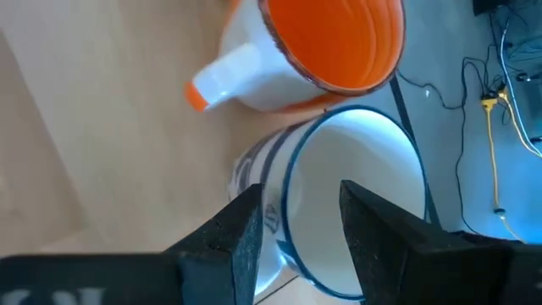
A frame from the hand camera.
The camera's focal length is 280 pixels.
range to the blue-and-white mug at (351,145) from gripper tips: 5 centimeters
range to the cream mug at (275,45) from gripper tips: 7 centimeters
